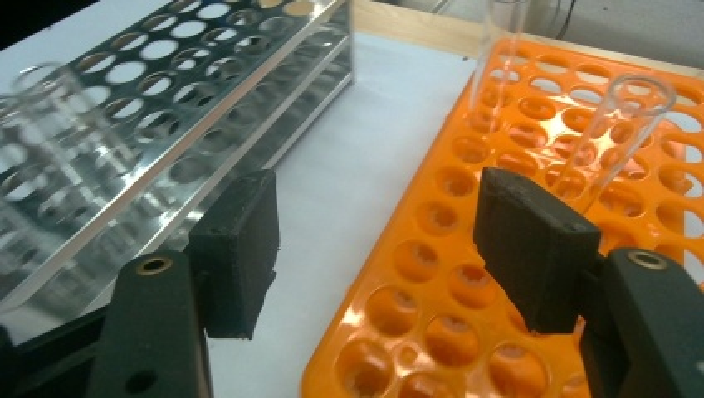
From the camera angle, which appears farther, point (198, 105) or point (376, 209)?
point (376, 209)

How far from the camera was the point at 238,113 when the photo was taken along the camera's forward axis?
0.677ft

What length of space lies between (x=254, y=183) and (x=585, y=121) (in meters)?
0.18

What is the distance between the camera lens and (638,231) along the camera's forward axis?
14.4 cm

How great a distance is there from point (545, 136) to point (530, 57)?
72mm

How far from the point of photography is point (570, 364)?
117 millimetres

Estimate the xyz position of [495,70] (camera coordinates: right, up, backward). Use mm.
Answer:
(86, 77, -213)

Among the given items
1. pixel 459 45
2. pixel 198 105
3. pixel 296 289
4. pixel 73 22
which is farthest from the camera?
pixel 73 22

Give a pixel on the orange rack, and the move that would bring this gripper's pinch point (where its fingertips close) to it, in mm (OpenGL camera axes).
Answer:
[464,274], offset (35, -20, -26)

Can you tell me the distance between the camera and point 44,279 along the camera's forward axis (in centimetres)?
12.1

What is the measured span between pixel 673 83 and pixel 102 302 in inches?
11.93

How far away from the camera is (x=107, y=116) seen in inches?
6.44

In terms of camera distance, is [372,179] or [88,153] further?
[372,179]

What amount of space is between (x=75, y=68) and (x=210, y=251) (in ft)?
0.61

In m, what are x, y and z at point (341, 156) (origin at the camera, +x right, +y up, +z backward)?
(-0.006, 0.029, -0.242)

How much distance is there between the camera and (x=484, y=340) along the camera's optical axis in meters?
0.12

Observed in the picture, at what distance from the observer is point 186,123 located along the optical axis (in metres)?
0.16

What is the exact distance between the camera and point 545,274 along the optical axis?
2.90 inches
